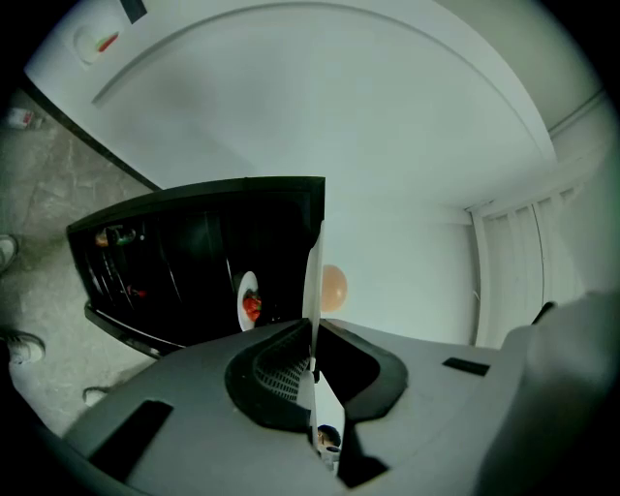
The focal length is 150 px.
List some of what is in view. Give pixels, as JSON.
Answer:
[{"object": "plate", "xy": [312, 277]}]

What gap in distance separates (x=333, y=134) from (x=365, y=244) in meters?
0.72

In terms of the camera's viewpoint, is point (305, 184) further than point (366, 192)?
No

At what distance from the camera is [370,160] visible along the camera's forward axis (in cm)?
63.5

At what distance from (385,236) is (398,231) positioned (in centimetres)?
13.1

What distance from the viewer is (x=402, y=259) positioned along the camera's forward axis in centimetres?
98.8

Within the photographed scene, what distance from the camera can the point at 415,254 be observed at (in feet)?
3.27

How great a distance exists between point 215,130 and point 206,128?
0.04 m

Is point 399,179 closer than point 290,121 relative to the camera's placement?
No

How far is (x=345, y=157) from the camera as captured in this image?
628mm

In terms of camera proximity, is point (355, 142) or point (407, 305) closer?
point (355, 142)

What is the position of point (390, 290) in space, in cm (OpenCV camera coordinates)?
(57.0, 31.7, 95.6)

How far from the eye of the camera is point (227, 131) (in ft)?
1.42

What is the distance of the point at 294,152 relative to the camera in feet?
1.95

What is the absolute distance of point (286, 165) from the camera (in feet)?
2.21

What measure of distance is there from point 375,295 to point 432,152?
923mm

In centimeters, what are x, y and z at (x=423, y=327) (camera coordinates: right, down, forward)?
(89.7, 65.5, 91.0)

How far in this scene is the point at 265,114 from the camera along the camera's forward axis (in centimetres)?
40.3
